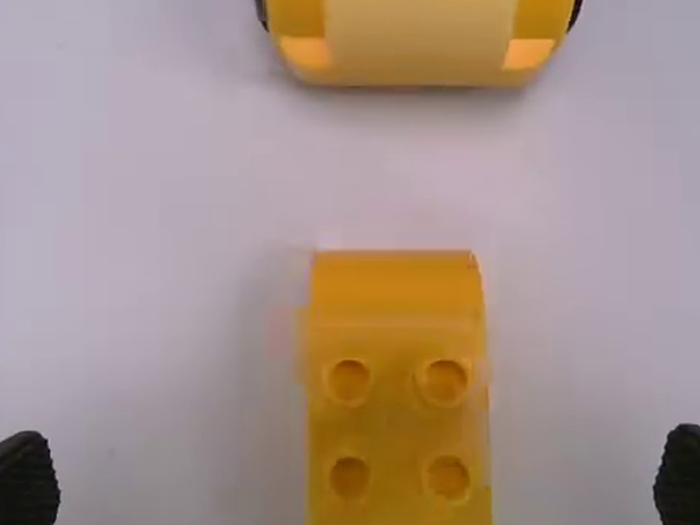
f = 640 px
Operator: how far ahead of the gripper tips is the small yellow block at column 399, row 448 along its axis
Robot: 1.0 centimetres
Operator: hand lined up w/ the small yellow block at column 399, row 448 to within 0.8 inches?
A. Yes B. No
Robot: A
